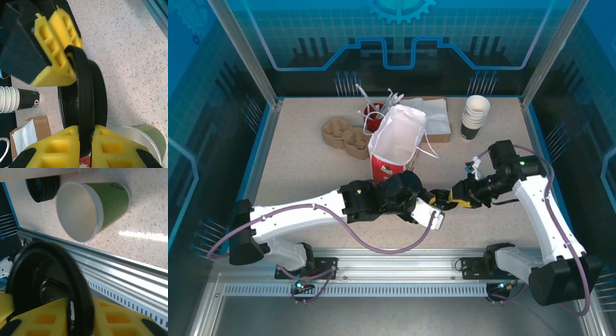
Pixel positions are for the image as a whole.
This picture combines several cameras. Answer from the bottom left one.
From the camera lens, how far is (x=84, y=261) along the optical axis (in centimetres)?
42.2

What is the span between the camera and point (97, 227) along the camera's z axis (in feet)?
0.588

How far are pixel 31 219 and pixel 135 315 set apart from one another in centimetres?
59.1

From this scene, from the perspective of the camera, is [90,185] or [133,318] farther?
[90,185]

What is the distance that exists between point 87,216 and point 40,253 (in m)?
0.176

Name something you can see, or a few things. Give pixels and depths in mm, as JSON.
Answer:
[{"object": "lid", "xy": [36, 273], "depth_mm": 128}]

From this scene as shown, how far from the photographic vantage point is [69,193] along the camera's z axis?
21.2cm

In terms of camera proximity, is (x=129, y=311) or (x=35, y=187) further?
(x=35, y=187)

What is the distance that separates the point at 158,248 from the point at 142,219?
5.6 cm

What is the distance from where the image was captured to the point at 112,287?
377mm

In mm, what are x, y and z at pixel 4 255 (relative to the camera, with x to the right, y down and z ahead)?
(-459, 23, 763)

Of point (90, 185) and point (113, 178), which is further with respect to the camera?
point (113, 178)

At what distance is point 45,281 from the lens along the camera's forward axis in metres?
0.128

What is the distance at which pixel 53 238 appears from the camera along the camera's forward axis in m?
0.507

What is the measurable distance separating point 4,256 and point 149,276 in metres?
0.765

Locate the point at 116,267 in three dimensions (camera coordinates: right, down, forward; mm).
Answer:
(80, 38, 339)

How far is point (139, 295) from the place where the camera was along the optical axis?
12.59 inches

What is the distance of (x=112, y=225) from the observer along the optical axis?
0.970 feet
